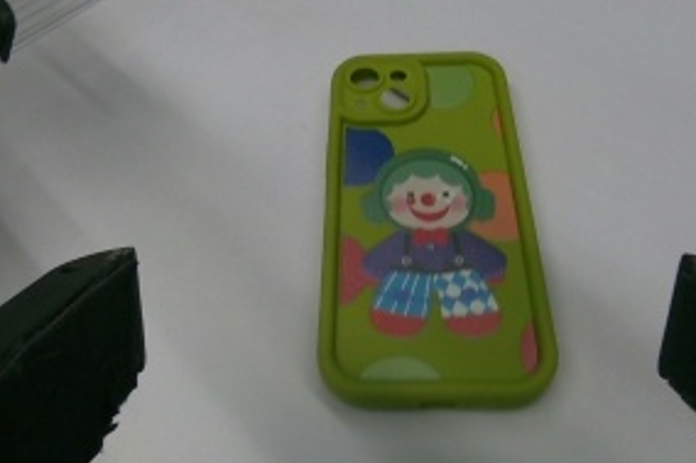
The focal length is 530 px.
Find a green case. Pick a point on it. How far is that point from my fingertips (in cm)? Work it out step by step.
Where the fingertips would meet: pixel (389, 256), depth ≈ 11.2 cm
Green case: pixel (437, 322), depth ≈ 17.3 cm
Forward = object depth - fingertip depth = 17.3 - 11.2 = 6.1 cm
Right of the fingertips ≈ 2.0 cm
Down from the fingertips ≈ 2.5 cm
Distance = sqrt(forward^2 + right^2 + down^2) = sqrt(6.1^2 + 2.0^2 + 2.5^2) = 6.9 cm
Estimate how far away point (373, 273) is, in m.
0.184
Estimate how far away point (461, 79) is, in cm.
23.0
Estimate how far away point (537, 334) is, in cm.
16.7
